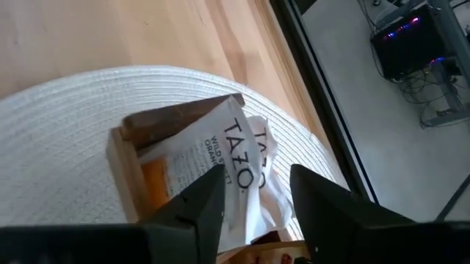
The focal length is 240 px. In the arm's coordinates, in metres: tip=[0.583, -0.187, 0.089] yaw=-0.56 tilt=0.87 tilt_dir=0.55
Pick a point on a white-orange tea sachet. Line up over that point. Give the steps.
White-orange tea sachet: at (209, 158)
Spot straight below the gripper: (263, 174)
Offset right in the picture: about -0.021 m
Offset up in the picture: about 0.008 m
Picture right, in the arm's axes = (cos(yaw), sin(yaw)) = (cos(-0.56), sin(-0.56)) = (0.847, -0.531)
Picture up, in the arm's axes = (-sin(yaw), cos(yaw)) = (0.531, 0.847)
Move = offset right * picture right + offset up * picture up = -0.021 * (0.847, -0.531) + 0.008 * (0.531, 0.847) = (-0.014, 0.018) m
Target = tip + move = (0.583, -0.187) + (-0.014, 0.018) = (0.569, -0.169) m
Length of the move = sqrt((-0.014)^2 + 0.018^2) = 0.023 m
Lined up before moving (within 0.02 m)? 0.023 >= 0.02, so no
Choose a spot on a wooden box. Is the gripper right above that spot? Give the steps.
Wooden box: at (129, 165)
Spot straight below the gripper: (263, 174)
Offset right in the picture: about -0.055 m
Offset up in the picture: about 0.005 m
Picture right, in the arm's axes = (cos(yaw), sin(yaw)) = (cos(-0.56), sin(-0.56)) = (0.847, -0.531)
Picture up, in the arm's axes = (-sin(yaw), cos(yaw)) = (0.531, 0.847)
Move = offset right * picture right + offset up * picture up = -0.055 * (0.847, -0.531) + 0.005 * (0.531, 0.847) = (-0.044, 0.033) m
Target = tip + move = (0.583, -0.187) + (-0.044, 0.033) = (0.539, -0.154) m
Length of the move = sqrt((-0.044)^2 + 0.033^2) = 0.055 m
Lined up (within 0.02 m)? 0.055 >= 0.02, so no
